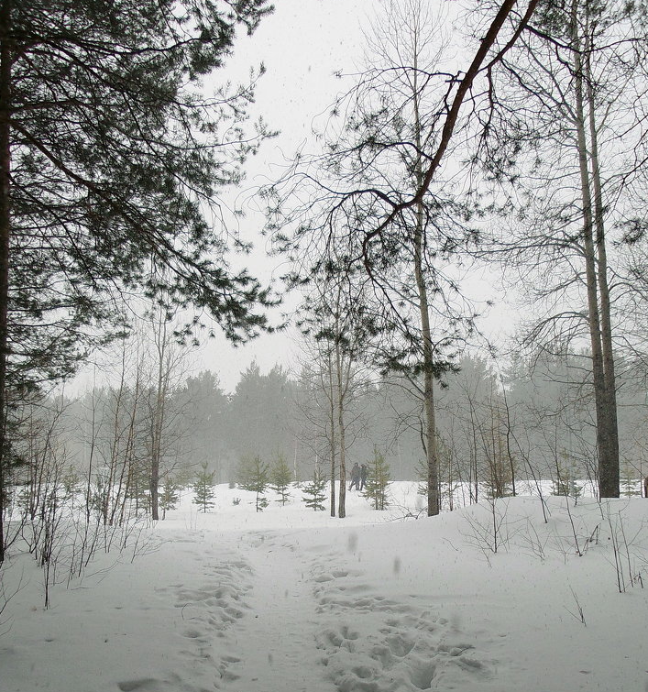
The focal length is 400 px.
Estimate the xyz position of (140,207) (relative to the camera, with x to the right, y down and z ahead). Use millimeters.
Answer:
(-1968, -1489, 4230)

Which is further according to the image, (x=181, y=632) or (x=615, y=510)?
(x=615, y=510)

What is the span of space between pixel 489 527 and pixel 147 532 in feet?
20.9

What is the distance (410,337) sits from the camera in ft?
12.3

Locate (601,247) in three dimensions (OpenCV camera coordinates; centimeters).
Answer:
(572, -202, 816)

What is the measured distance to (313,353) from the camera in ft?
44.5

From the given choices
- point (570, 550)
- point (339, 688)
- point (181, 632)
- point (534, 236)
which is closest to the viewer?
point (339, 688)

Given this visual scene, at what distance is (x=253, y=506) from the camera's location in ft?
63.2

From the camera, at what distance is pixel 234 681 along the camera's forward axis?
2.60 m

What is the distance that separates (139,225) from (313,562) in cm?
525

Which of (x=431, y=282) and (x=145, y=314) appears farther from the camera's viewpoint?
(x=145, y=314)

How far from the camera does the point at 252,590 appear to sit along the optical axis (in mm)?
4728

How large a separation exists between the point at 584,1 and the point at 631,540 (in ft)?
17.3

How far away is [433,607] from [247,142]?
5.04m

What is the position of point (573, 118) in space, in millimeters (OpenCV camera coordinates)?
(2113, -1929, 3361)

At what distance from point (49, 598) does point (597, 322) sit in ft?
32.1

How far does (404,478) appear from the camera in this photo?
4047cm

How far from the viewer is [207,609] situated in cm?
373

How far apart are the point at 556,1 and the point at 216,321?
162 inches

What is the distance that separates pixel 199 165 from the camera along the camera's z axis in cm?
425

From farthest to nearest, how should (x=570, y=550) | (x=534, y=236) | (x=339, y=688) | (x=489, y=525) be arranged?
(x=534, y=236)
(x=489, y=525)
(x=570, y=550)
(x=339, y=688)

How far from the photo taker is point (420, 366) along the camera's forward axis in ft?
12.6

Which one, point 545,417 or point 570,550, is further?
point 545,417
